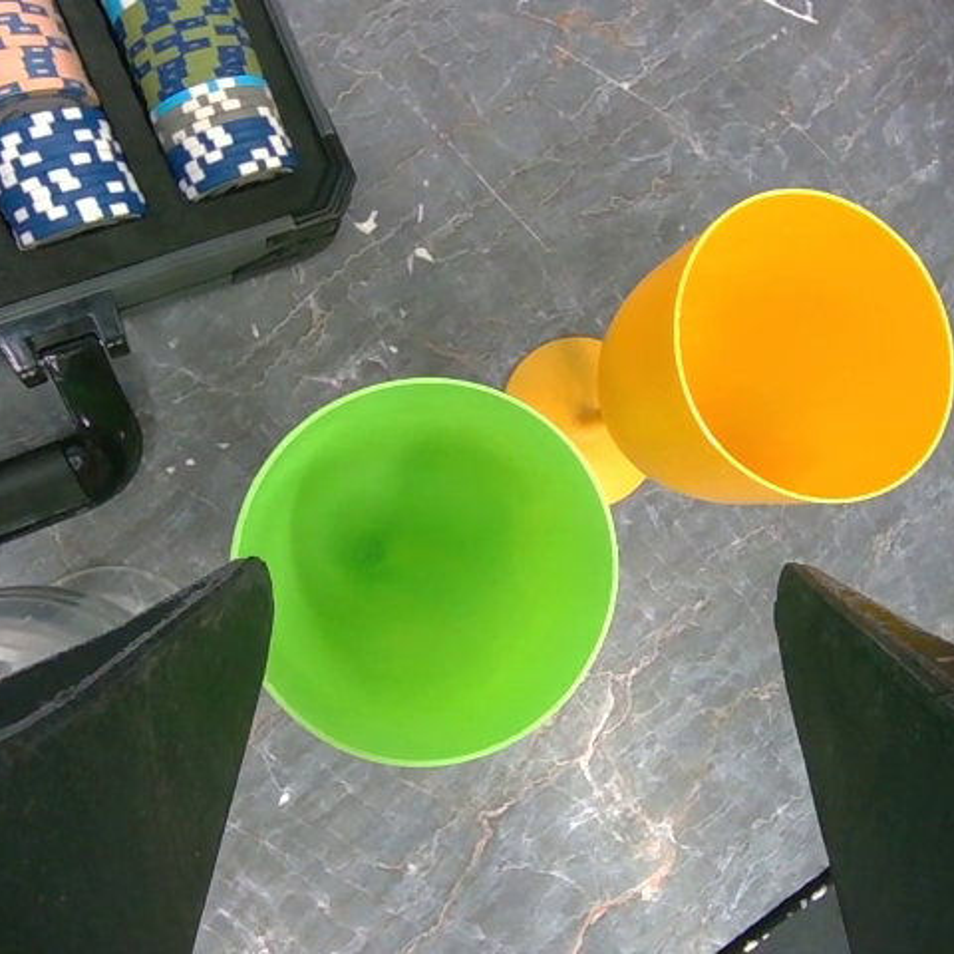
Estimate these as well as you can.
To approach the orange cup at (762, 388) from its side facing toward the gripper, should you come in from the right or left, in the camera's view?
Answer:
left
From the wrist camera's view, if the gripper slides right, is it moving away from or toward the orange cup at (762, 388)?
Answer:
toward
